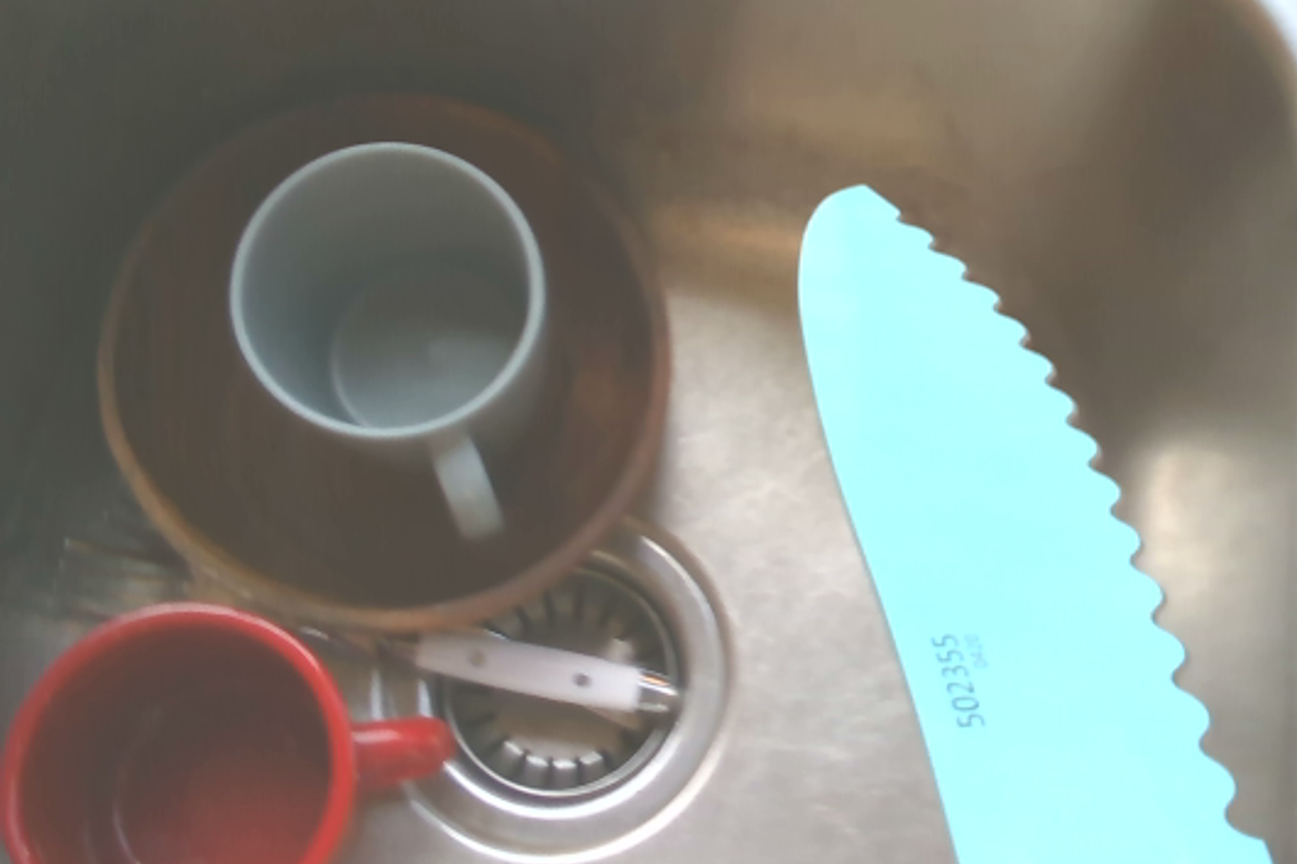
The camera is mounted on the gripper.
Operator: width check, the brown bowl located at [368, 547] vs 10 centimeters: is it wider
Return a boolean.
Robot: true
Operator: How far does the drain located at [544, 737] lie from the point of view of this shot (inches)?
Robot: 19.9 inches
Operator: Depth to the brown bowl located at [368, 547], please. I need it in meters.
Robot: 0.478 meters
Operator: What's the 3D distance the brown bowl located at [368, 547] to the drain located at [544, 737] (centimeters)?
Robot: 8.9 centimeters
